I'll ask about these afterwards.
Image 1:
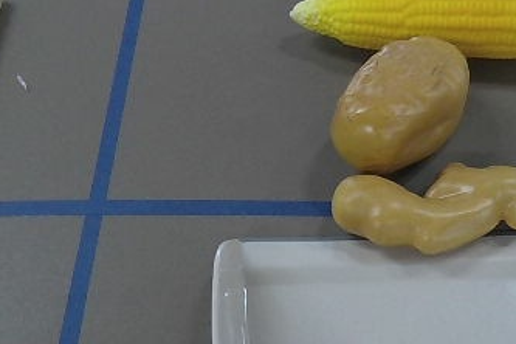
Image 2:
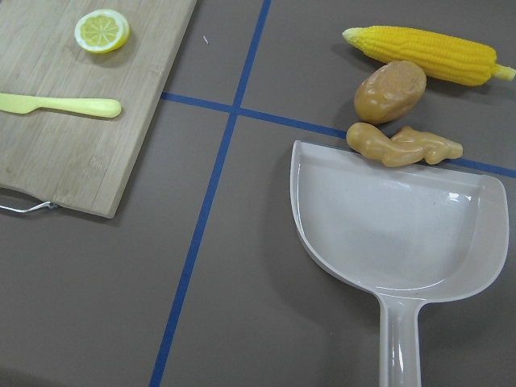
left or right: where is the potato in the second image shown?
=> right
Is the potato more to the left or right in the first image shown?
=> right
